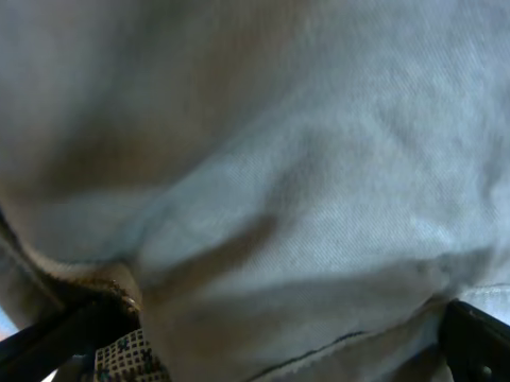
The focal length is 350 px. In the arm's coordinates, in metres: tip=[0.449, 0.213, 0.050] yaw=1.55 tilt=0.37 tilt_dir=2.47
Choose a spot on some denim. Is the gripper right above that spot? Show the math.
Denim: pixel (333, 159)
Where the gripper would land: (276, 313)
Offset right in the image: about 0.012 m
Offset up in the image: about 0.042 m
Image right, in the arm's axes = (cos(yaw), sin(yaw)) = (cos(1.55), sin(1.55)) = (0.021, 1.000)
Image up, in the arm's axes = (-sin(yaw), cos(yaw)) = (-1.000, 0.021)
Move = offset right * image right + offset up * image up = 0.012 * (0.021, 1.000) + 0.042 * (-1.000, 0.021) = (-0.042, 0.013) m
New position = tip + move = (0.449, 0.213) + (-0.042, 0.013) = (0.407, 0.226) m
Distance to move = sqrt((-0.042)^2 + 0.013^2) = 0.044 m
Lined up (within 0.02 m)? 0.044 >= 0.02, so no
